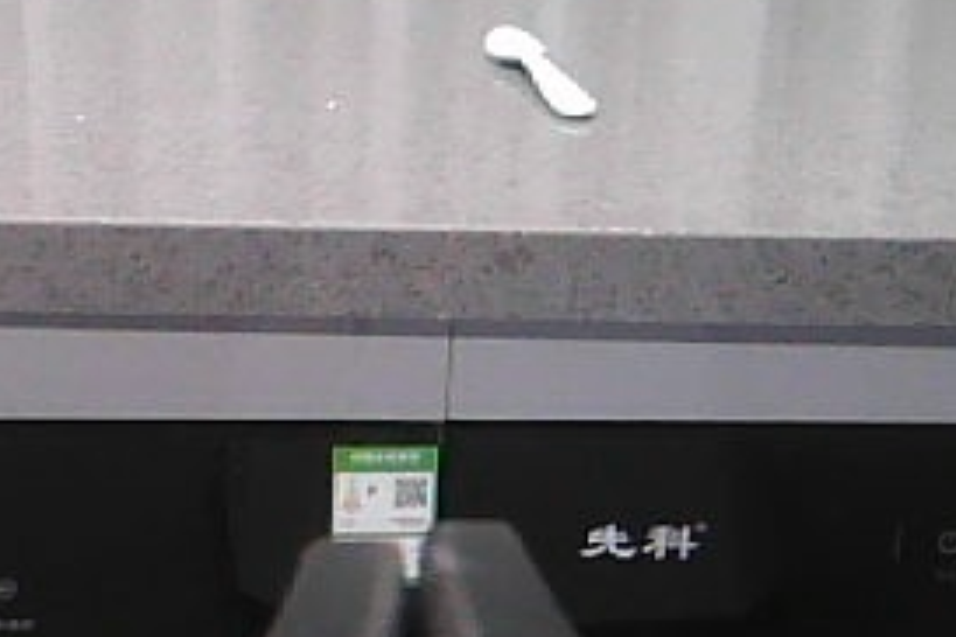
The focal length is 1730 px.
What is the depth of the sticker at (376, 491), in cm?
70.2
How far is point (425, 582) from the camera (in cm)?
11.1
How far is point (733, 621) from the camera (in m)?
0.72
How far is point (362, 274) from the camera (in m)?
0.66
